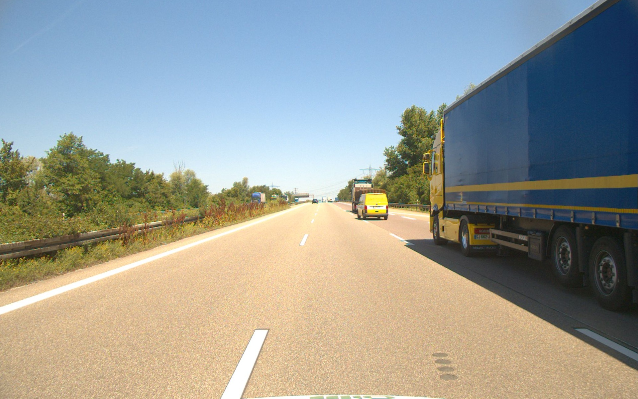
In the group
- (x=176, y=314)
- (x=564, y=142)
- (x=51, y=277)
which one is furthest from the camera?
(x=51, y=277)

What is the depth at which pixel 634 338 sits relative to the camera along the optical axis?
5701mm

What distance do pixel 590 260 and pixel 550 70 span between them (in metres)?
3.15

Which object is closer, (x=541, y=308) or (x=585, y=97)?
(x=541, y=308)

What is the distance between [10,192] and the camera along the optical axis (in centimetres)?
5330

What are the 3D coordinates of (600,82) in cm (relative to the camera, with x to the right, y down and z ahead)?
(384, -150, 746)

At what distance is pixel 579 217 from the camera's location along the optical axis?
8005 millimetres

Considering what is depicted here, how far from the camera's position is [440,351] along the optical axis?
5276 mm

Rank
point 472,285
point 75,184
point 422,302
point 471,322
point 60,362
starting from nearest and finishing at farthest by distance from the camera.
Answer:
point 60,362 < point 471,322 < point 422,302 < point 472,285 < point 75,184

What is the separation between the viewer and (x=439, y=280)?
32.3 ft

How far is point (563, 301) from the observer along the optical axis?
308 inches

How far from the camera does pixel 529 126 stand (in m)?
10.1

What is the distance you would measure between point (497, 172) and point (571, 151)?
348cm

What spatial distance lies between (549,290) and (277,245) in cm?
1053

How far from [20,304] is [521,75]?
9392 millimetres

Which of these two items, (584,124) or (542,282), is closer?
(584,124)

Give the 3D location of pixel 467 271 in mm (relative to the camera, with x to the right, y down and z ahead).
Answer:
(2950, 1466, 11047)

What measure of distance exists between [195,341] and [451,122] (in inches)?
473

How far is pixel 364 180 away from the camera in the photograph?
222 feet

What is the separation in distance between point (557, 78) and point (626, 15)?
1928 mm

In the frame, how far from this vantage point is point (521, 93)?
1042cm

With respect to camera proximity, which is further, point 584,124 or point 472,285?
point 472,285

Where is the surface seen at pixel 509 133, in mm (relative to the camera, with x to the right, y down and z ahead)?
(3822, -1229, 11089)
